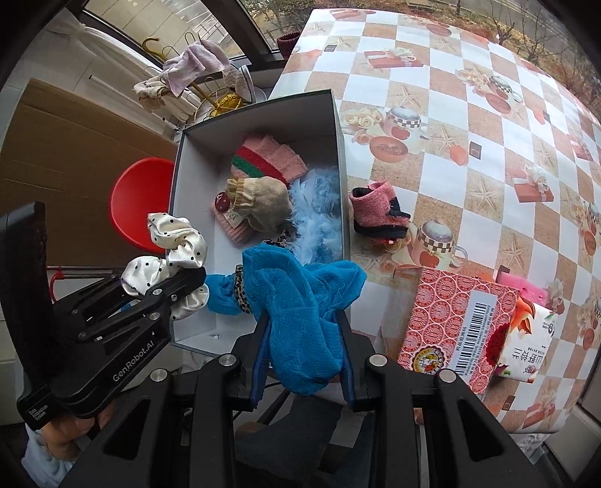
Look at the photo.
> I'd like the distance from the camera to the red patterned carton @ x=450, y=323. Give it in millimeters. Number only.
115
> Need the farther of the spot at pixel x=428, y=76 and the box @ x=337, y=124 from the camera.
spot at pixel x=428, y=76
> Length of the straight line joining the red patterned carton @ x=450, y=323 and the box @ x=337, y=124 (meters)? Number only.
0.204
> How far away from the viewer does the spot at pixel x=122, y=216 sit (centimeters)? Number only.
49.0
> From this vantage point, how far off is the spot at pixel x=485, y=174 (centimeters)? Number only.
23.0
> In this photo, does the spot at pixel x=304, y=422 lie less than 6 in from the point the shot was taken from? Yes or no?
No.
